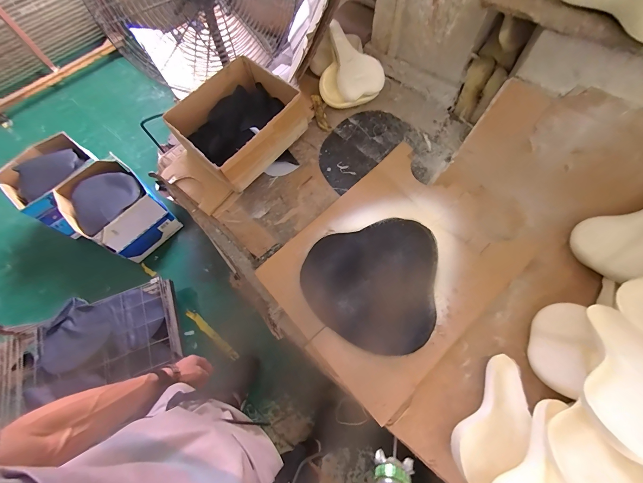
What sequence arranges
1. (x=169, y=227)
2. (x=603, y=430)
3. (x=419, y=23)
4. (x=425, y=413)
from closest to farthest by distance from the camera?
(x=603, y=430), (x=425, y=413), (x=419, y=23), (x=169, y=227)

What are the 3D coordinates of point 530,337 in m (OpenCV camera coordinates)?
(0.493, 0.227, 0.647)

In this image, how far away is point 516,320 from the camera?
66.9cm

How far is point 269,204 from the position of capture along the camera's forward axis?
841 millimetres

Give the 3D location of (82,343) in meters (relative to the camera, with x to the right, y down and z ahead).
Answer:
(-1.212, 0.516, 1.393)

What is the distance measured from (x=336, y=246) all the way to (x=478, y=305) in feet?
1.28

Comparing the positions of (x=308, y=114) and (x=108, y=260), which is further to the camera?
(x=108, y=260)

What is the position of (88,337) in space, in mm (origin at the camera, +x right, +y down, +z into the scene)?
(-1189, 489, 1401)

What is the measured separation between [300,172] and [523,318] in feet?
2.36

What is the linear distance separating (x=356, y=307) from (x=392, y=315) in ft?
0.29

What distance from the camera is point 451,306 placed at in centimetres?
68.9

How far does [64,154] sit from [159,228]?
73.5cm

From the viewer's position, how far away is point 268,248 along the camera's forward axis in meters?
0.80

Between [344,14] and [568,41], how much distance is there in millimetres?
1051

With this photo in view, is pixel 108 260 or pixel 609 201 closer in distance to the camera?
pixel 609 201

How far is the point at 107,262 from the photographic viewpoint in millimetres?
1974

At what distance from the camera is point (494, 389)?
1.929 ft

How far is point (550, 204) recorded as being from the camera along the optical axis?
2.460ft

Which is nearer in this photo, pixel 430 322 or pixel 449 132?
pixel 430 322

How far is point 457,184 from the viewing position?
81.0 cm

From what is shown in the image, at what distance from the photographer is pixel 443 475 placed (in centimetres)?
59.2

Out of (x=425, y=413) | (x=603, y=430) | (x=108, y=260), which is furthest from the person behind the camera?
(x=108, y=260)

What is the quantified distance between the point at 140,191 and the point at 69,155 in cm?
63.0
